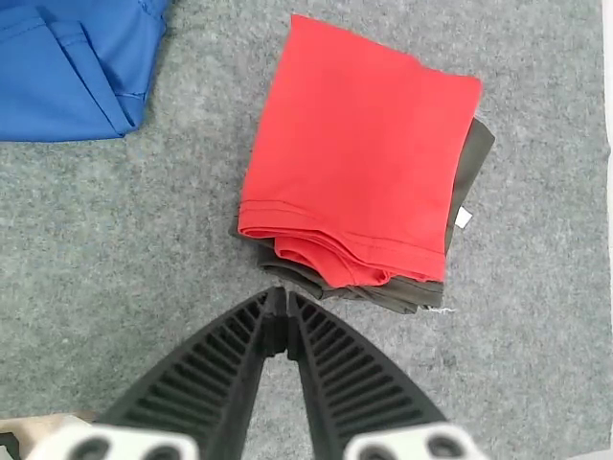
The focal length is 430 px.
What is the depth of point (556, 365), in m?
0.405
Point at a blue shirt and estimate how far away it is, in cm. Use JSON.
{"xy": [67, 67], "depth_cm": 25.0}
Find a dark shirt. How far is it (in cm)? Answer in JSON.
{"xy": [468, 161], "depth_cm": 32.9}
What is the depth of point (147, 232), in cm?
27.7
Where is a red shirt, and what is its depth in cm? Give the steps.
Pixel: (364, 163)
Opposite edges: (321, 298), (401, 52)
Size in pixels = sqrt((401 - 321)^2 + (298 - 52)^2) = 259 px
Physical size: about 18.6 cm
Distance from the camera = focal length * physical size / size in pixels = 430 * 18.6 / 259 = 30.9 cm
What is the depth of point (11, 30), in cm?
24.5
